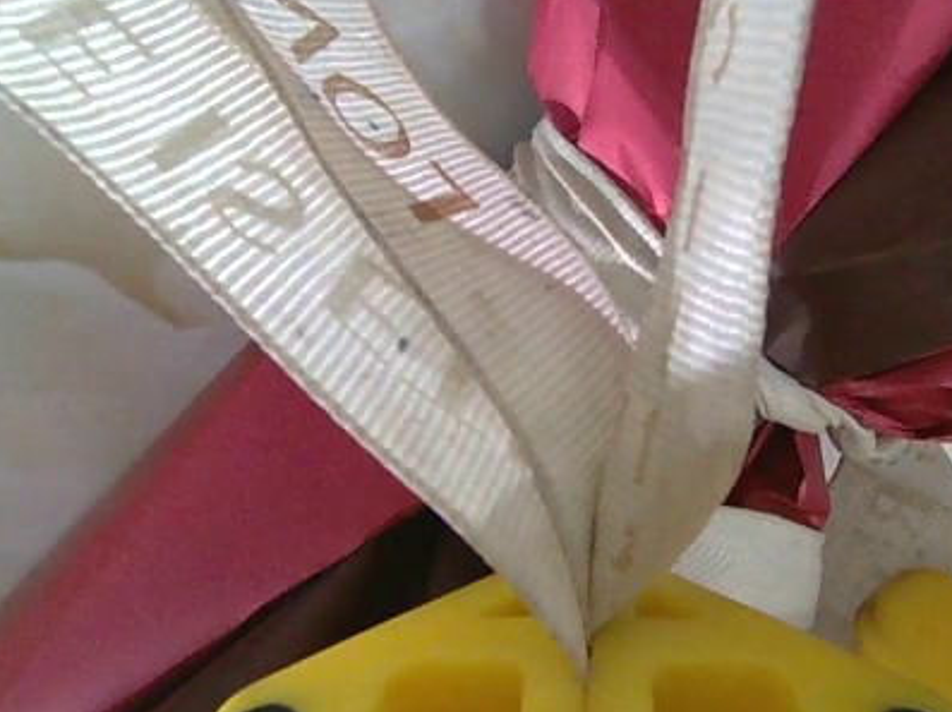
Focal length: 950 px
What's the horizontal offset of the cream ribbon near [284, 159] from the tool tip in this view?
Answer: 2.7 cm left
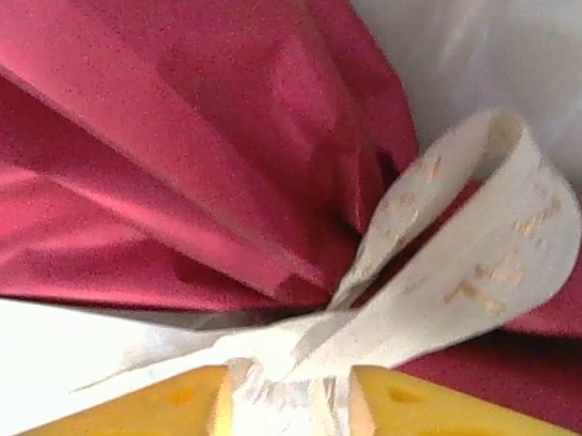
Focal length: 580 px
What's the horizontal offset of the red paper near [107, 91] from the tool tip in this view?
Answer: 2.8 cm left
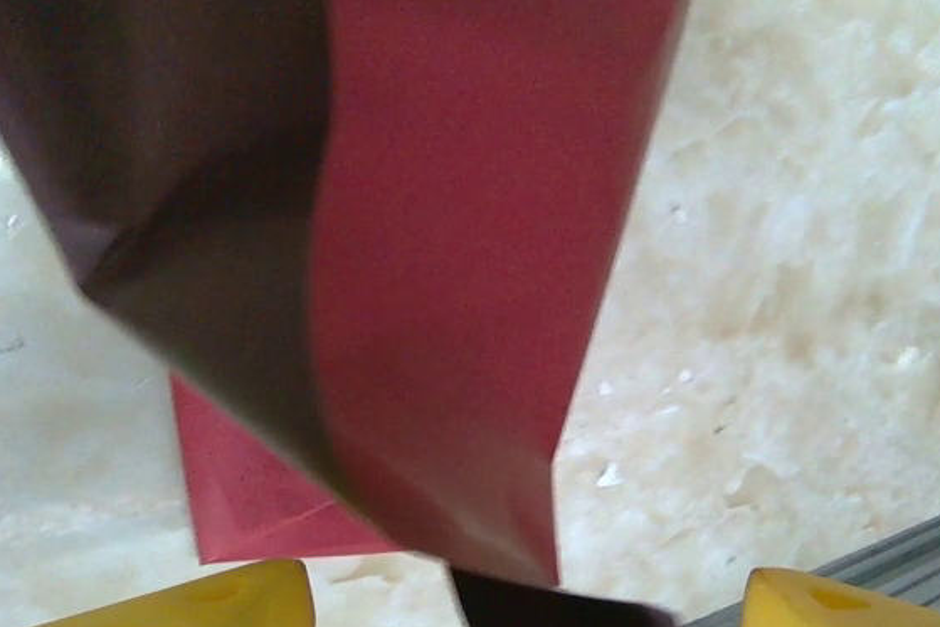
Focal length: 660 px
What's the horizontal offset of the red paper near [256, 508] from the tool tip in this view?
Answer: 8.6 cm left
